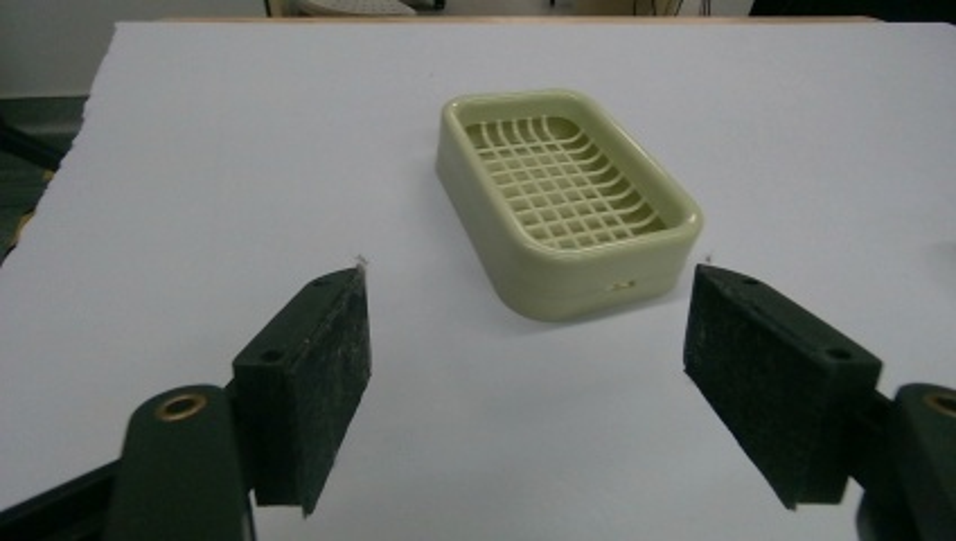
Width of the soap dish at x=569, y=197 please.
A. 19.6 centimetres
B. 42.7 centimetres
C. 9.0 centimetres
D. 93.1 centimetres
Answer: C
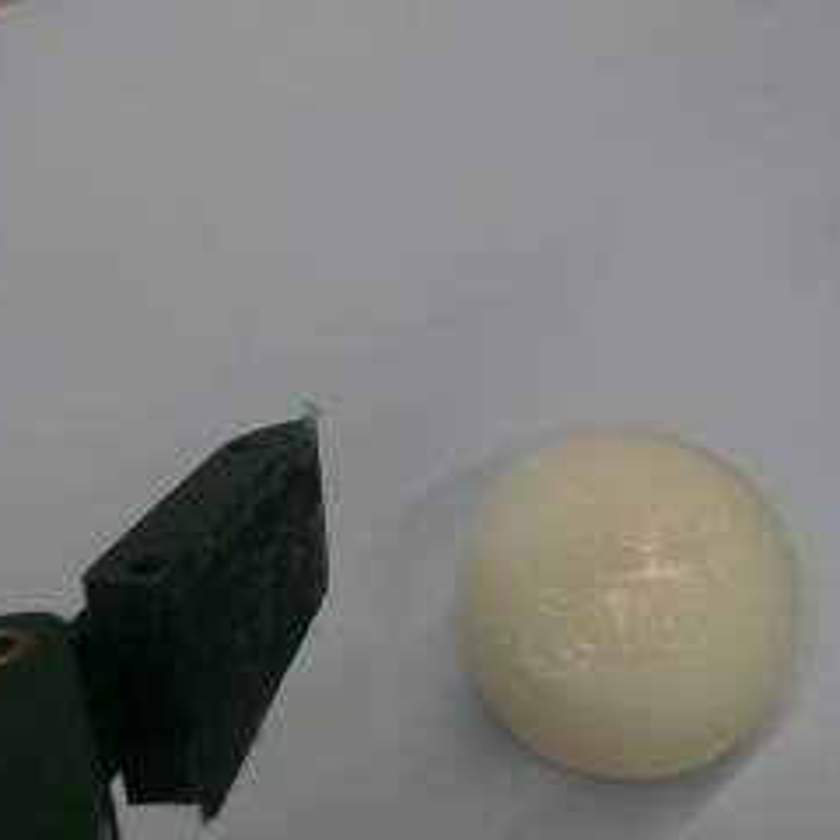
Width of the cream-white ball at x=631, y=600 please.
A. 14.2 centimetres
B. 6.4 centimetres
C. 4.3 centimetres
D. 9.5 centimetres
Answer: B
